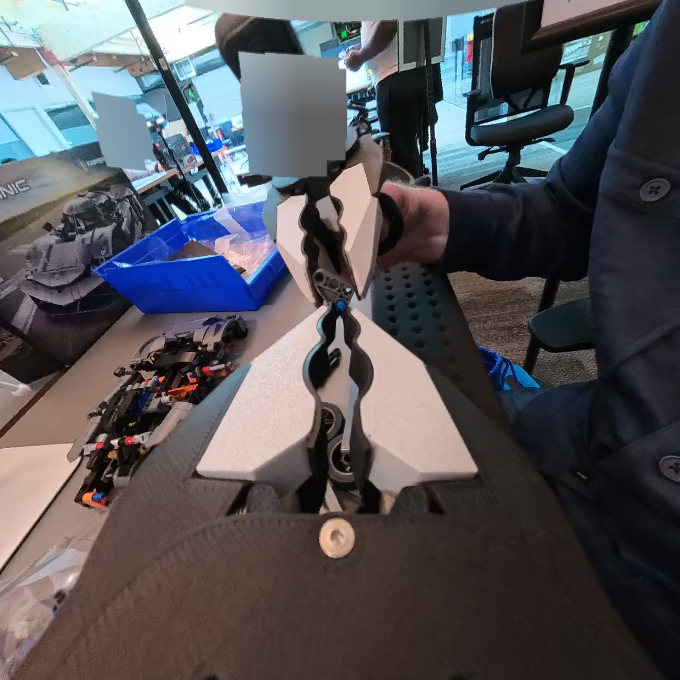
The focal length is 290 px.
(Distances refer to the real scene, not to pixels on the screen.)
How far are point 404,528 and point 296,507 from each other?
0.638ft

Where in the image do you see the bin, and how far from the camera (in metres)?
[191,279], 0.426 metres

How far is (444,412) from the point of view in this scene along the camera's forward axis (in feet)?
0.255

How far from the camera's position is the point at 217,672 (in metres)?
0.037

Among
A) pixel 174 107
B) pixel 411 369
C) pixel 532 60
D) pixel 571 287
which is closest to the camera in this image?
pixel 411 369

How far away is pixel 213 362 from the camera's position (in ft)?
1.137

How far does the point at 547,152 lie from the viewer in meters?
2.441

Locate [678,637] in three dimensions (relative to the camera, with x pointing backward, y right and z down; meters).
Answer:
(-0.181, 0.214, 0.188)

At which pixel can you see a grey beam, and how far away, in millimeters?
[333,285], 150 millimeters

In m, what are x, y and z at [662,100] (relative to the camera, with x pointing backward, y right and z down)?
(-0.175, 0.197, -0.147)

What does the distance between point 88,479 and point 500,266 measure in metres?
0.461

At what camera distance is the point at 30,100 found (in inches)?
181.61

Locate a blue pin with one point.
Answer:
[340, 306]

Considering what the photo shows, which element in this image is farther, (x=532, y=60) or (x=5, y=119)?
(x=5, y=119)

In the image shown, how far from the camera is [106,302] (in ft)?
1.775

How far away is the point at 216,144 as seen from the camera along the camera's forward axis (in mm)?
3416

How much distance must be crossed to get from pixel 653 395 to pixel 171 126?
371.1cm

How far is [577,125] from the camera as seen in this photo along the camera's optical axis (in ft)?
8.712

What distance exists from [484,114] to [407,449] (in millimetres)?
2655

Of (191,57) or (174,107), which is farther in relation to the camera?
(191,57)
